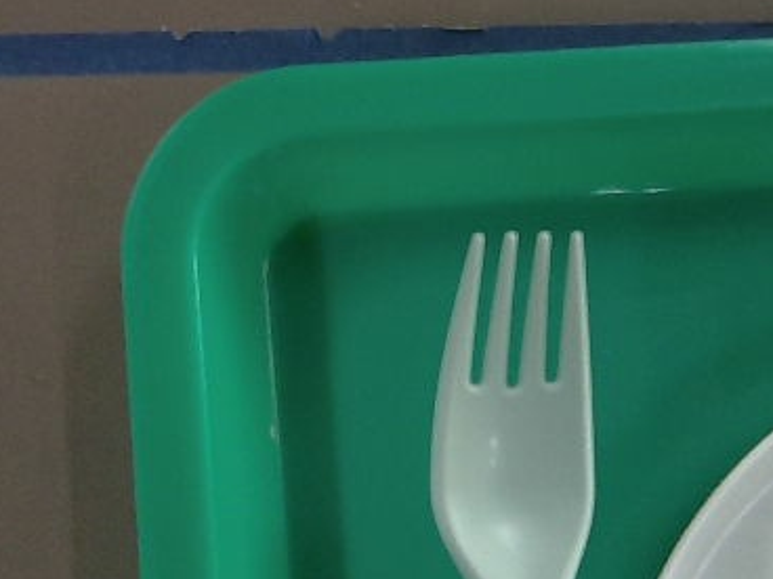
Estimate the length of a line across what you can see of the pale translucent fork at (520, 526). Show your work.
True size: about 2.9 cm
Edge pixels: (440, 526), (589, 526)
Apparent size = 589 - 440 = 149 px
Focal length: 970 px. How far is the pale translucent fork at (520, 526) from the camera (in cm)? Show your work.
Depth = focal length * true size / apparent size = 970 * 2.9 / 149 = 18.9 cm
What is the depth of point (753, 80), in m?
0.19
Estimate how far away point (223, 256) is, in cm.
19.5
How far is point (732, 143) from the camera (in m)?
0.21
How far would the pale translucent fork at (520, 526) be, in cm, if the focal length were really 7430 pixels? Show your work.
Depth = focal length * true size / apparent size = 7430 * 2.9 / 149 = 144.6 cm
